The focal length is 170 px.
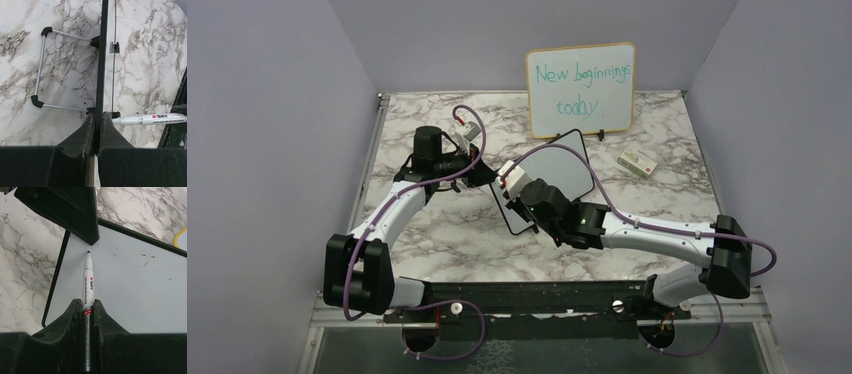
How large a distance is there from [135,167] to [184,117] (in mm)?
149

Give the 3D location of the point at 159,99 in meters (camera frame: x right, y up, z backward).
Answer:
(0.181, -0.015, -0.445)

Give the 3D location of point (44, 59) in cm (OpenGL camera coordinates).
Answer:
(-9.1, 6.3, -32.3)

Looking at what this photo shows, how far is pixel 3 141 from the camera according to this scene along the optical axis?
0.260 meters

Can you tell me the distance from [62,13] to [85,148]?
0.359 metres

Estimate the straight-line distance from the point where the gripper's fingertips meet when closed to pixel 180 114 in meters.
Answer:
0.080

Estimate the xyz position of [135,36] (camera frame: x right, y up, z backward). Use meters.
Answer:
(0.119, 0.161, -0.465)

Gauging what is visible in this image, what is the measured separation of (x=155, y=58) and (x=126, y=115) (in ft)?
0.699

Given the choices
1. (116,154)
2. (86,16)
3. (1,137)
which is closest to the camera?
(116,154)

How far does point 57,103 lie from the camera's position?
31.3 cm

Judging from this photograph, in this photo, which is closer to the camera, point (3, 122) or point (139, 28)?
point (3, 122)

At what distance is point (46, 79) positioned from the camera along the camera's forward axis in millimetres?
314

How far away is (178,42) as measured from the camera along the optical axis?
22.26 inches

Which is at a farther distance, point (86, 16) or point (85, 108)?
point (86, 16)

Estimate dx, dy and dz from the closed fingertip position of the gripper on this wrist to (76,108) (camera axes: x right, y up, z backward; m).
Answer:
(-0.037, -0.008, -0.176)

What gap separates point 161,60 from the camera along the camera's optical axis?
49.5 cm

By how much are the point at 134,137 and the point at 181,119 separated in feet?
0.755

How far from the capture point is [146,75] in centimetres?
44.4

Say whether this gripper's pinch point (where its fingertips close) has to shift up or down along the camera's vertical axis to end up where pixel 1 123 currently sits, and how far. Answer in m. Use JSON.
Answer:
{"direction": "down", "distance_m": 0.024}

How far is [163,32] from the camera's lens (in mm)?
538

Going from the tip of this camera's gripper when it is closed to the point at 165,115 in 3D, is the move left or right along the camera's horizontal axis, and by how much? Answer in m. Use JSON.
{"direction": "right", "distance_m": 0.065}

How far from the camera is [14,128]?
0.271m

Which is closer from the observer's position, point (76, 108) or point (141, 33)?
point (76, 108)

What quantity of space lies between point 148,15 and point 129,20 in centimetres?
9.9

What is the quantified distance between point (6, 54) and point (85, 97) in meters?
0.155

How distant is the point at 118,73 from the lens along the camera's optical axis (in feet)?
1.313

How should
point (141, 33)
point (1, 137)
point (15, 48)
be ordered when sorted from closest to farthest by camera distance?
1. point (1, 137)
2. point (15, 48)
3. point (141, 33)
